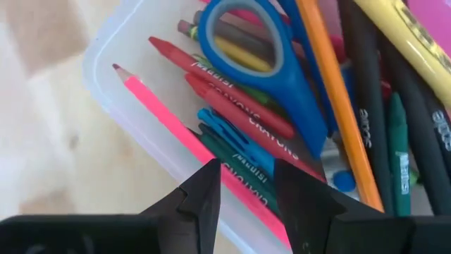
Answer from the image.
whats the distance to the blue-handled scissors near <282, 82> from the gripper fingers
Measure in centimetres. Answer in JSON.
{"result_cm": 4.3}
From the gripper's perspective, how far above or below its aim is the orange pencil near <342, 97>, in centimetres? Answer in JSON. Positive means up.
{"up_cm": 3.4}
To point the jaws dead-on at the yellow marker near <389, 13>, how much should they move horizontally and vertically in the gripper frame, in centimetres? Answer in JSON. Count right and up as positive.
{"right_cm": 5.2, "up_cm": 6.6}
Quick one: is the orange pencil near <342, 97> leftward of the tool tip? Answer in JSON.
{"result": false}
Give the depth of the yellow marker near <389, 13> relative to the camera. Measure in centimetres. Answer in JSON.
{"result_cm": 8.7}
